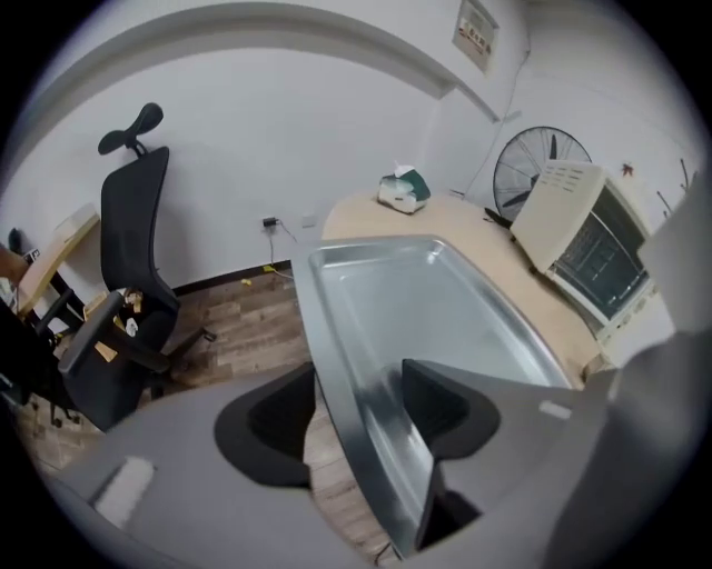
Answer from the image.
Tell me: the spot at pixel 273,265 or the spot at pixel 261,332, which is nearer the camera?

the spot at pixel 261,332

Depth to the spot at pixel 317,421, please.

57 centimetres

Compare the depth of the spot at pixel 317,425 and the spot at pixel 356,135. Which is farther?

the spot at pixel 356,135

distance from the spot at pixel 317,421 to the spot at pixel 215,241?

107 centimetres

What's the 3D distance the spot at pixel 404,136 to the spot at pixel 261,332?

143 centimetres

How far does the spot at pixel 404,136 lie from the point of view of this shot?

82 centimetres

